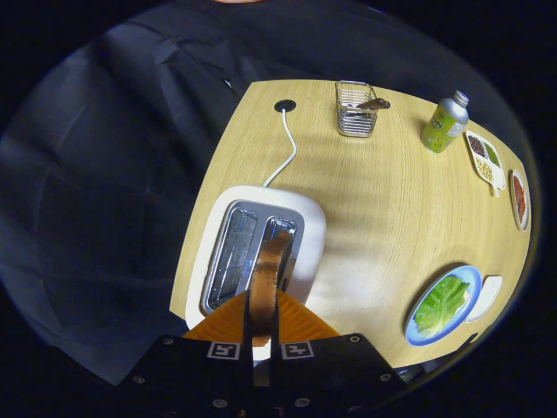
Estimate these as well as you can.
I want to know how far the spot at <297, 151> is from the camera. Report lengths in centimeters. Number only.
39.0
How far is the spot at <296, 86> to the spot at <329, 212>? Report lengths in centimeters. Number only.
43.9
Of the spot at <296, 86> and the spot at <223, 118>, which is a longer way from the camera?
spot at <223, 118>
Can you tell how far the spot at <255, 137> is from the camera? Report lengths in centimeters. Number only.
43.1
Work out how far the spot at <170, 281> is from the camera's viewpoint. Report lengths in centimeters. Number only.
62.7
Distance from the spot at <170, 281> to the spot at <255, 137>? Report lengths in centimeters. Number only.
68.6
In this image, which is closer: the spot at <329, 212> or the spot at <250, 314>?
spot at <250, 314>
